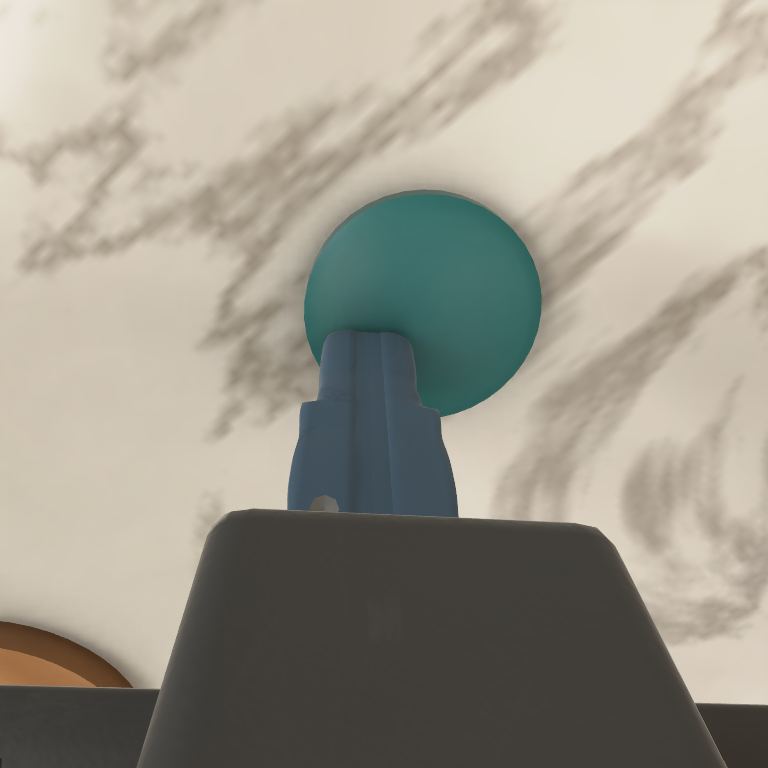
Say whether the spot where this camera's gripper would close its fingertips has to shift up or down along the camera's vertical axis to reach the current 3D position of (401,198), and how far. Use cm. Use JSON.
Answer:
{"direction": "up", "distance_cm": 3.7}

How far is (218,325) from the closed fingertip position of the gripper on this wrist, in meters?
0.040

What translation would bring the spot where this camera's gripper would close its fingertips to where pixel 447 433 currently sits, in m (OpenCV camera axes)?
(0.023, 0.020, 0.021)

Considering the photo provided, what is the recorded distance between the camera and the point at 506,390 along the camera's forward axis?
18.4cm

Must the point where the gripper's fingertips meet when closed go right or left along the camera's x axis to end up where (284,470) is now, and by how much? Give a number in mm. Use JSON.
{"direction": "left", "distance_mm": 24}

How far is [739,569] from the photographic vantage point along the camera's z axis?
0.219 metres

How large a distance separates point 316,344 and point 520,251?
55mm

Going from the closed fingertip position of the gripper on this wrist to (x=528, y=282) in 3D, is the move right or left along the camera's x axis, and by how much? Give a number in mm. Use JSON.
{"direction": "right", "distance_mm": 40}

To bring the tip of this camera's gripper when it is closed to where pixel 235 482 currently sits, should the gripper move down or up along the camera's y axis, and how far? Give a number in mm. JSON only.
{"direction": "down", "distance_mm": 34}

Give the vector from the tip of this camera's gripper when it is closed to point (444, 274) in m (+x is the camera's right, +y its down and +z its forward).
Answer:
(0.019, -0.021, -0.009)

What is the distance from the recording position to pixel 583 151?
0.515 feet

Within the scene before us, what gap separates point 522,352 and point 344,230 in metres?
0.055

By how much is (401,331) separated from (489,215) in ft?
0.114

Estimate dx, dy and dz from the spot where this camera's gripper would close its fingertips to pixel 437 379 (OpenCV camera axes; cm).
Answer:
(1.8, 0.4, 0.3)

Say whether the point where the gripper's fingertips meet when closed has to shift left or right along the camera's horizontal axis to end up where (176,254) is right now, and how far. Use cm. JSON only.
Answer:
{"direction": "left", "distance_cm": 4.7}

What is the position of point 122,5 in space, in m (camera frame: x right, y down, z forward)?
(-0.055, -0.079, 0.139)

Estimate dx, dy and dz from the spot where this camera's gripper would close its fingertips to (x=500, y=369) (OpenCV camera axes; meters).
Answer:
(0.035, 0.002, 0.003)

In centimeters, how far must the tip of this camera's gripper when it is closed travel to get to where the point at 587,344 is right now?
6.1

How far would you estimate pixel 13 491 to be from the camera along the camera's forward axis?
0.627 ft

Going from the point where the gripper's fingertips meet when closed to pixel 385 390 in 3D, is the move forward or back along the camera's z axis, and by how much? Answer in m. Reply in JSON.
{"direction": "back", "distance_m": 0.032}
